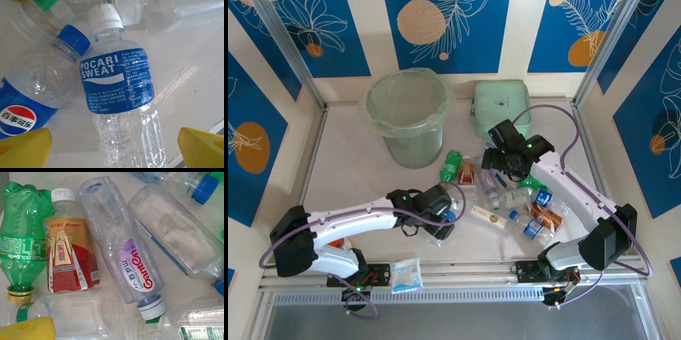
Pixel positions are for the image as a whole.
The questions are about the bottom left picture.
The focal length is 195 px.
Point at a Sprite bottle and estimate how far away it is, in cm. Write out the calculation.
Location: (22, 243)
Endpoints: (18, 303), (30, 184)
Size in pixels = sqrt((30 - 18)^2 + (303 - 184)^2) = 120 px
Physical size: about 16.0 cm
Depth = focal length * physical size / size in pixels = 195 * 16.0 / 120 = 26.0 cm
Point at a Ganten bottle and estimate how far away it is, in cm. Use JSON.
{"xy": [126, 263], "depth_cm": 22.1}
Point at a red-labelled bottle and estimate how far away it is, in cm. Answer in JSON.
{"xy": [72, 256], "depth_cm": 23.1}
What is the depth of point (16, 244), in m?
0.241
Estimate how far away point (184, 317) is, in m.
0.208
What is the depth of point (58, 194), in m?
0.250
